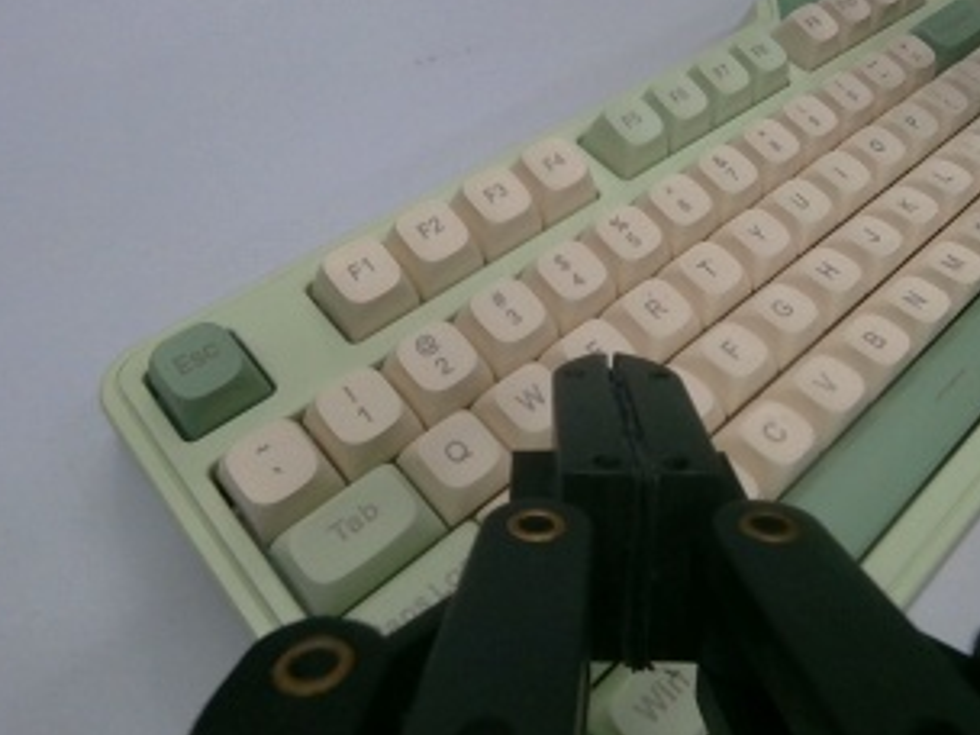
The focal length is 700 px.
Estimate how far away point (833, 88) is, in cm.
20.4
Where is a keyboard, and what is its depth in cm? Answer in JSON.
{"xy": [865, 220], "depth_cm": 18.0}
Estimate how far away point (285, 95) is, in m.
0.244
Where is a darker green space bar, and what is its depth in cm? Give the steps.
Pixel: (878, 462)
Edge pixels: (912, 369), (972, 427)
Size in the image = √((972 - 912)² + (427 - 369)²) = 83 px
True size ≈ 1.7 cm
Depth = focal length · true size / size in the image = 700 · 1.7 / 83 = 14.3 cm
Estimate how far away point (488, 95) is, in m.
0.250
